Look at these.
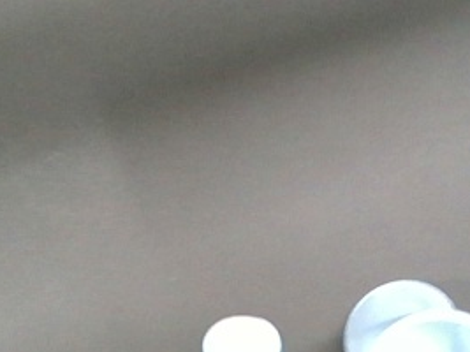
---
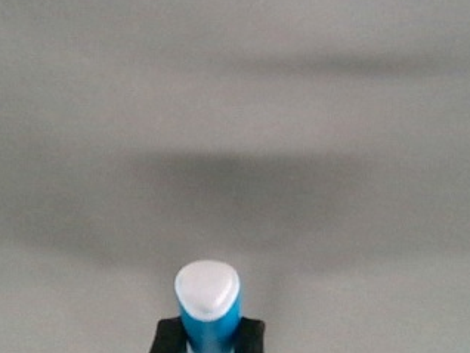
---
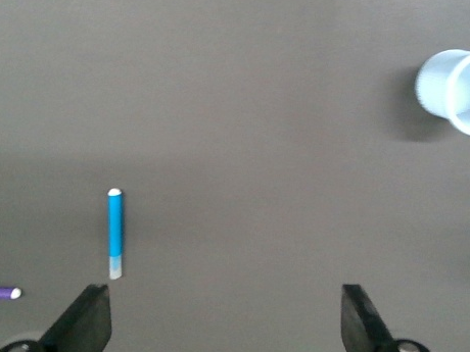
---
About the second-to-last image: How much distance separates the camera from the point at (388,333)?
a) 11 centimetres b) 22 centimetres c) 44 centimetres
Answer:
b
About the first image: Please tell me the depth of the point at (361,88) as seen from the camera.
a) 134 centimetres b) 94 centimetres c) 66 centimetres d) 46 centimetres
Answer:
d
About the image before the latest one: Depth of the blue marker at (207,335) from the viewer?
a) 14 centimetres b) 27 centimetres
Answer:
a
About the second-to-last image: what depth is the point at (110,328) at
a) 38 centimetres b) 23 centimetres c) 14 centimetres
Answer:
b
